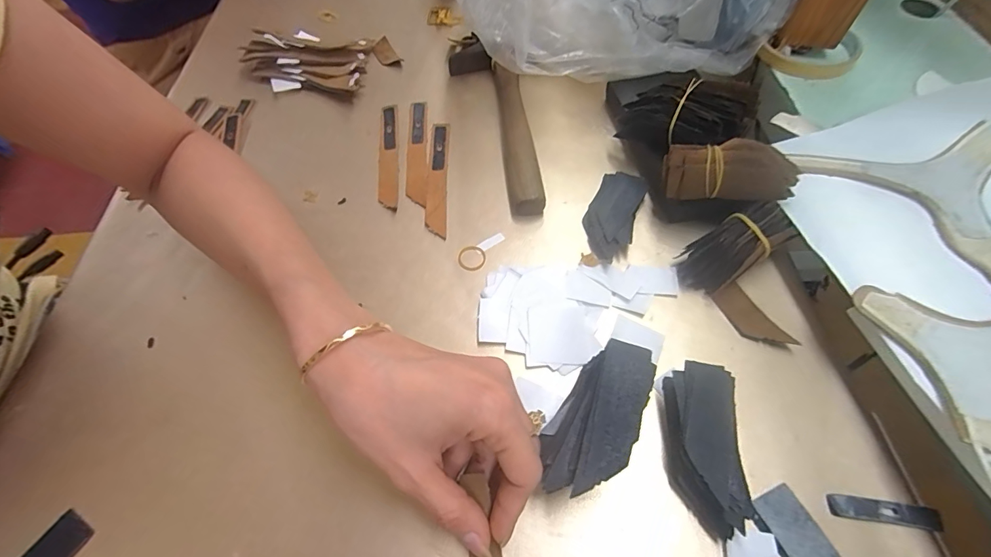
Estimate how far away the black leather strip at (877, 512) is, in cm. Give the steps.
Opposite edges: (826, 503), (941, 521)
Real size ~ 5.9 cm
Size in the image = sqrt((941 - 826)**2 + (521 - 503)**2) = 116 px
Focal length ~ 430 px
Depth = focal length * real size / size in the image = 430 * 5.9 / 116 = 21.9 cm
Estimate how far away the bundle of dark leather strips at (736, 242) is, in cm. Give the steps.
Opposite edges: (681, 284), (784, 211)
Real size ~ 8.4 cm
Size in the image = sqrt((784 - 681)**2 + (284 - 211)**2) = 126 px
Depth = focal length * real size / size in the image = 430 * 8.4 / 126 = 28.7 cm
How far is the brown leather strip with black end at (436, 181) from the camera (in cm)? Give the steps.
Opposite edges: (439, 123), (437, 236)
Real size ~ 9.4 cm
Size in the image = sqrt((439 - 437)**2 + (236 - 123)**2) = 113 px
Depth = focal length * real size / size in the image = 430 * 9.4 / 113 = 35.8 cm
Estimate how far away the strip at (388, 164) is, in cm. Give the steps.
Opposite edges: (390, 105), (387, 208)
Real size ~ 9.0 cm
Size in the image = sqrt((390 - 387)**2 + (208 - 105)**2) = 103 px
Depth = focal length * real size / size in the image = 430 * 9.0 / 103 = 37.6 cm
